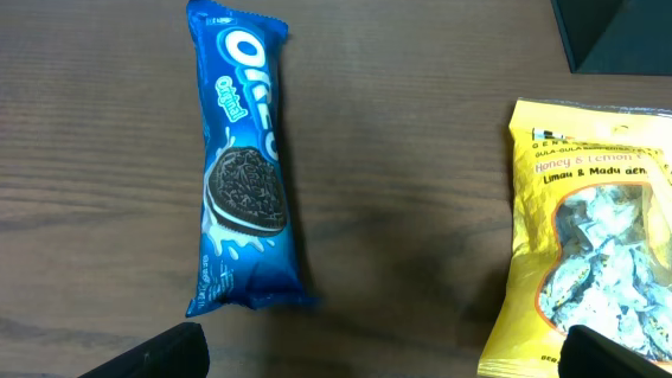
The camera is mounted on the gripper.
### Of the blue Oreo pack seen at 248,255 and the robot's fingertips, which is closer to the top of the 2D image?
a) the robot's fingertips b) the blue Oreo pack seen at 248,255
b

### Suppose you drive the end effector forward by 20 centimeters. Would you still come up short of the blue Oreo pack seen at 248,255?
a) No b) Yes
a

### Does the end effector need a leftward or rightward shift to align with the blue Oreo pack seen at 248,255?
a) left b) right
a

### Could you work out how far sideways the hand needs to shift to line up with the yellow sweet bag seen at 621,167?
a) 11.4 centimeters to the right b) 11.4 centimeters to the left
a

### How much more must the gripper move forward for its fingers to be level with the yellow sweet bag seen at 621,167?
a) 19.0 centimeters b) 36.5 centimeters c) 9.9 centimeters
c

